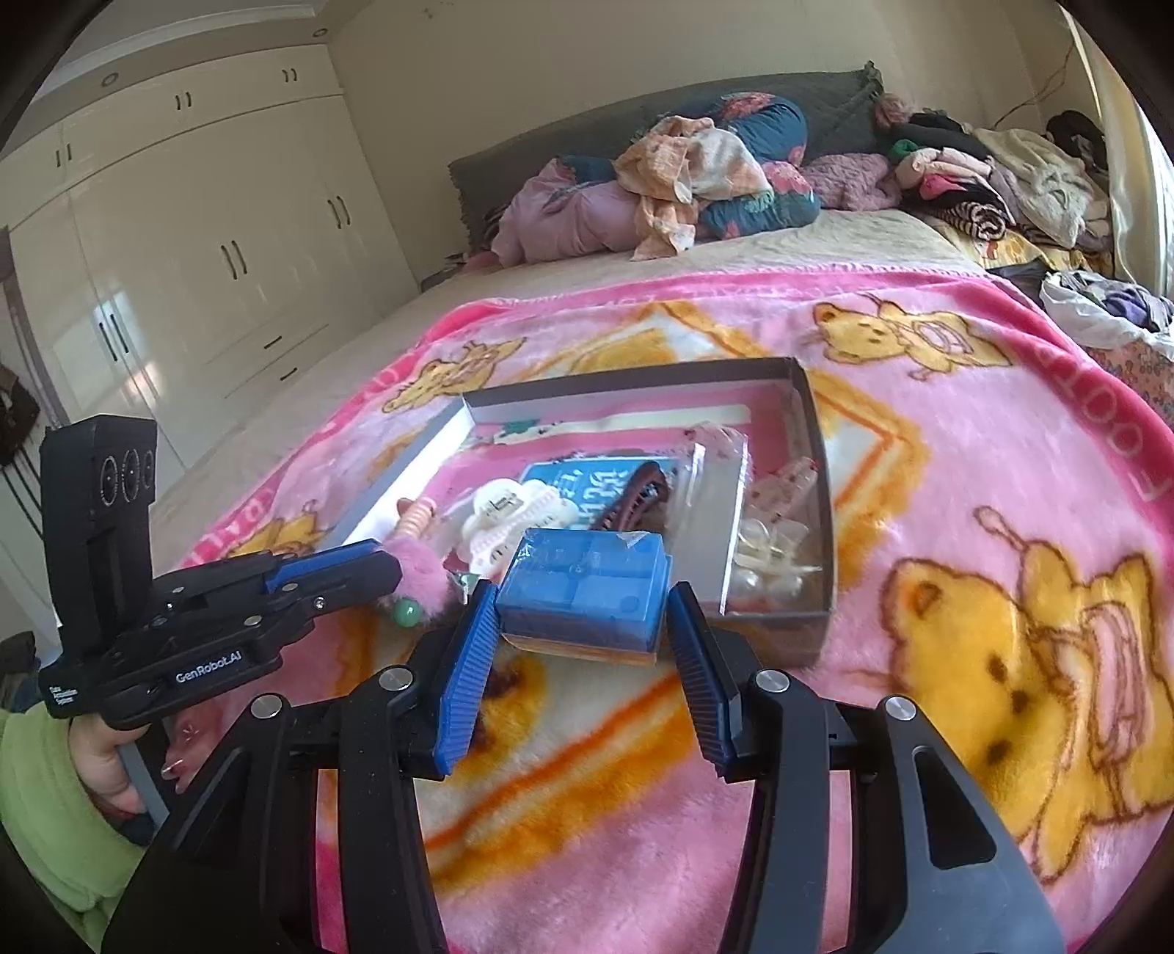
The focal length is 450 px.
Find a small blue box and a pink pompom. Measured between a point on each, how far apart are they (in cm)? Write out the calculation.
Small blue box: at (585, 594), depth ≈ 11.0 cm
Pink pompom: at (425, 581), depth ≈ 18.2 cm
Offset in the image plane ≈ 6.9 cm
Depth offset = 18.2 - 11.0 = 7.2 cm
Distance = sqrt(offset in the image plane^2 + depth offset^2) = sqrt(6.9^2 + 7.2^2) = 10.0 cm
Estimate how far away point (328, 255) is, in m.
2.151
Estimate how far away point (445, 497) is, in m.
0.348
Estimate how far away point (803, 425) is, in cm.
25.9
